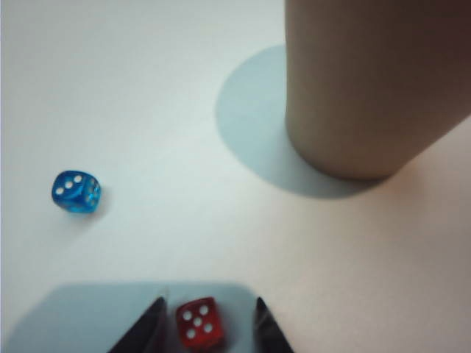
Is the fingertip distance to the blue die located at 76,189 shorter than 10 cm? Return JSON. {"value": true}
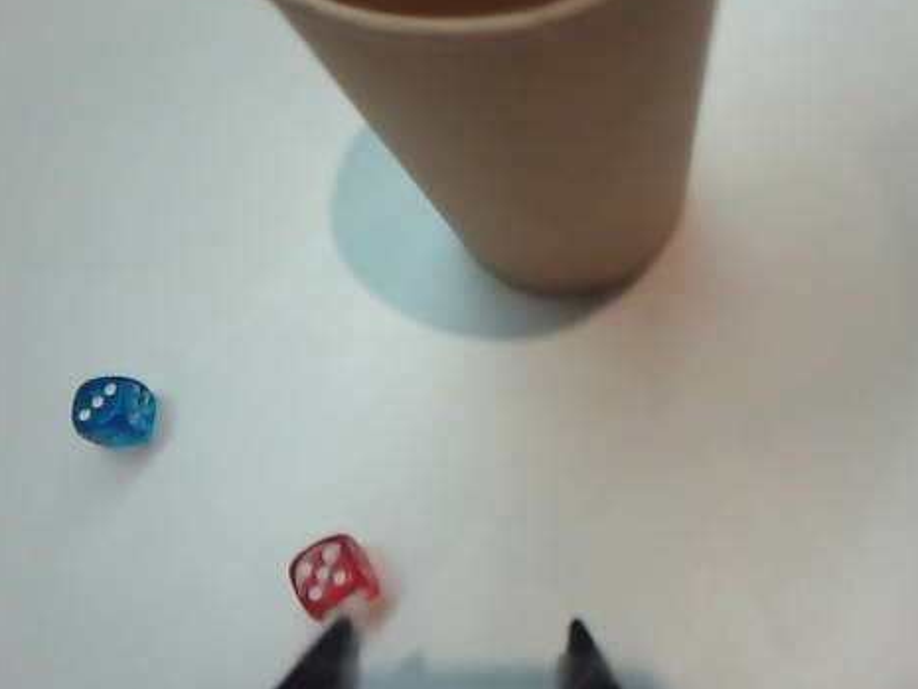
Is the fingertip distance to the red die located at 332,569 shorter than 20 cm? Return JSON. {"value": true}
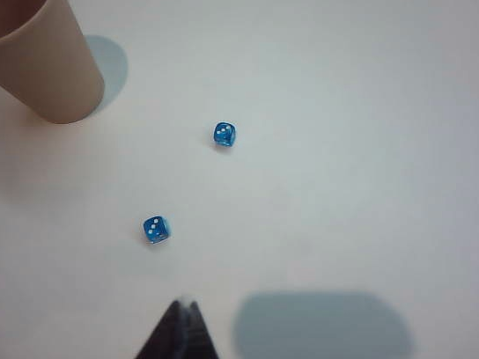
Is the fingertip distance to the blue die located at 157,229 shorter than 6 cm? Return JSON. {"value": false}
